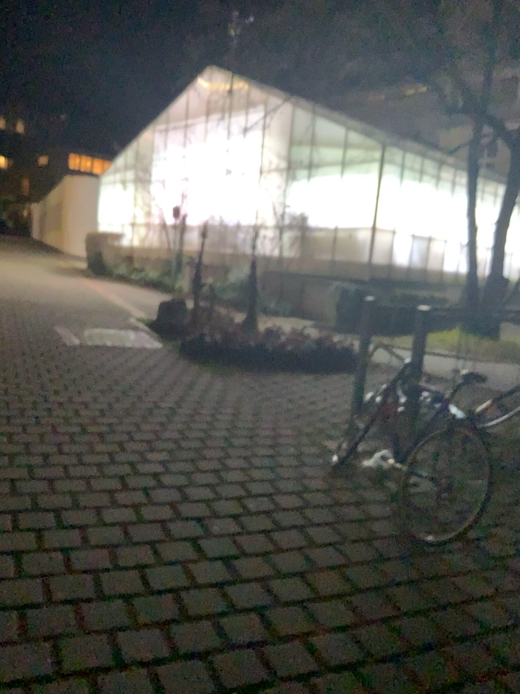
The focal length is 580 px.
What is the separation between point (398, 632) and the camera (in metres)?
2.35

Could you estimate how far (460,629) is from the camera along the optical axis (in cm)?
241

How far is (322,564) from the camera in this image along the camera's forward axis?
9.10 feet

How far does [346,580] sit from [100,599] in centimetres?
109

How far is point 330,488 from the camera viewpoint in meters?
3.67

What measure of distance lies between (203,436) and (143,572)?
1892 millimetres

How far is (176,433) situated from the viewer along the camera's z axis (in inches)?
172

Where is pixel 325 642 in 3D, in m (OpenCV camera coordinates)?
(0.25, 1.15, 2.23)

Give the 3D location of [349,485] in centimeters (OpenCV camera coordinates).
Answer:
(58, 93, 375)

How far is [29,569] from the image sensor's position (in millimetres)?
2434

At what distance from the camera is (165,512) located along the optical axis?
308cm

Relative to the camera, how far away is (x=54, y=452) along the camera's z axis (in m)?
3.69

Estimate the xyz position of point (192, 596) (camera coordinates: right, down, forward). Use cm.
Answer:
(-27, 105, 239)

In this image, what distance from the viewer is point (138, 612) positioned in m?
2.25

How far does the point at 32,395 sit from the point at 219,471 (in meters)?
1.95

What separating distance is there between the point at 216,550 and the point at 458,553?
4.17ft
